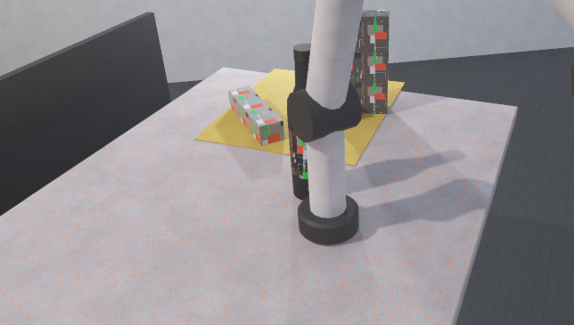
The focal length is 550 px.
Q1. Determine the distance from the point at <294, 150> to the box at <256, 116>. No need to be exact. Tell me briefly.
A1. Around 9 in, point to point.

Q2. Determine the distance from the point at <363, 69> to the point at <351, 207>. No need to be exact. Tell me briefly.
A2. Around 14 in, point to point.

Q3. Determine the distance from the point at <65, 287> to the point at <364, 48>. No need to be exact. Tell me briefly.
A3. Around 24 in, point to point.

Q4. Determine the distance from the point at <266, 80> to the point at <563, 124>. No need to be exact. Tell me briefly.
A4. Around 77 in, point to point.

